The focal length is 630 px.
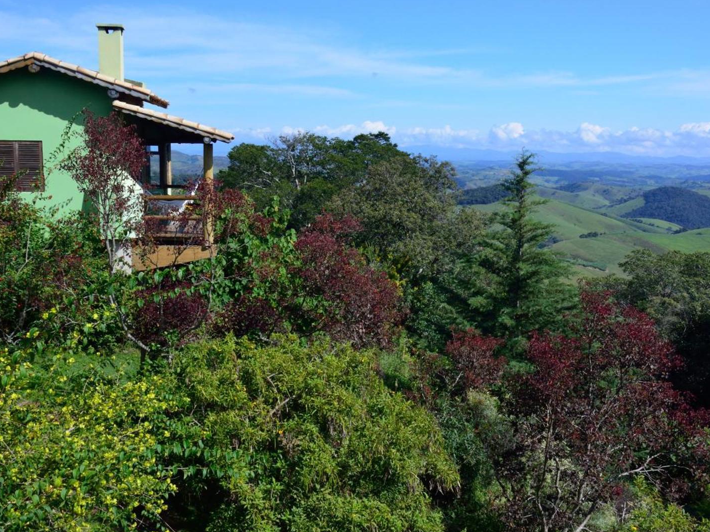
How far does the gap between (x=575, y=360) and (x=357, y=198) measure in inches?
765

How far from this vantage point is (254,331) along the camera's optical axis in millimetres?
10524

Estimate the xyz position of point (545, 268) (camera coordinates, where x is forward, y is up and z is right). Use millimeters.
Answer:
(27270, -85, 8262)

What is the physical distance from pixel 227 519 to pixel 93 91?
1129 cm

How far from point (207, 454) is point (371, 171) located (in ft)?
84.8

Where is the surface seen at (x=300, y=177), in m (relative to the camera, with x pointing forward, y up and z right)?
(51.64, 7.32, -4.51)

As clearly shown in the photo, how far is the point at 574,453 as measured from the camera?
32.4 ft

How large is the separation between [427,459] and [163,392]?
3.53 meters

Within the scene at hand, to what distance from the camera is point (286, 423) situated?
7754 mm

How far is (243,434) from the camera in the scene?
7.54 meters

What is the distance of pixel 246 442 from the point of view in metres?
7.61

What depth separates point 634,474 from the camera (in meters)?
13.3

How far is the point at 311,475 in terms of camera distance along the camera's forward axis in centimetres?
732

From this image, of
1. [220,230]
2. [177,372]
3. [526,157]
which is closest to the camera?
[177,372]

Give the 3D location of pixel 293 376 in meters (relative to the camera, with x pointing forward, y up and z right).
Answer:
(8.06, -1.42, -0.79)

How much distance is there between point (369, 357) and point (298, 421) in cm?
168

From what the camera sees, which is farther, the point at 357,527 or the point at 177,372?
the point at 177,372

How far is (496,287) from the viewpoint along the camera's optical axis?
27463mm

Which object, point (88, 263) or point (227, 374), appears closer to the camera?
point (227, 374)

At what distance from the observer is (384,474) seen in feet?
25.3

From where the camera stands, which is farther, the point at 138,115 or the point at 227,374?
the point at 138,115

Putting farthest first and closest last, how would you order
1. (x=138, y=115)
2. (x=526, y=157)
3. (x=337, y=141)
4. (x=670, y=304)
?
(x=337, y=141), (x=670, y=304), (x=526, y=157), (x=138, y=115)

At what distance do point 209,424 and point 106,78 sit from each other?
33.0 feet
